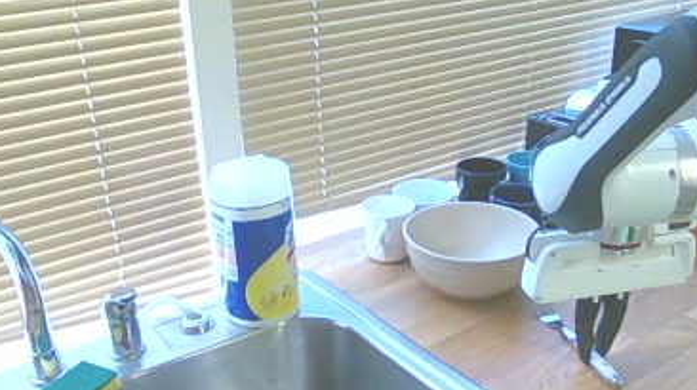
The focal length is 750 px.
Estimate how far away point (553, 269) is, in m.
0.827
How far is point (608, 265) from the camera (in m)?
0.838
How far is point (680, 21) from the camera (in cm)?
54.8
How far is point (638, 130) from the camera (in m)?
0.586
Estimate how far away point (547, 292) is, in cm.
83.7
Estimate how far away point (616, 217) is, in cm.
68.6
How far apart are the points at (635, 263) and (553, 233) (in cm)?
10.6
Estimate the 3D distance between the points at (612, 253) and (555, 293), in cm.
7.5
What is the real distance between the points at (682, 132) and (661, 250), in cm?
20.1
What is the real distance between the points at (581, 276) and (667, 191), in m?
0.187
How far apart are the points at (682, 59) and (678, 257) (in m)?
0.388
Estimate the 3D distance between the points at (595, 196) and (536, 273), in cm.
17.8
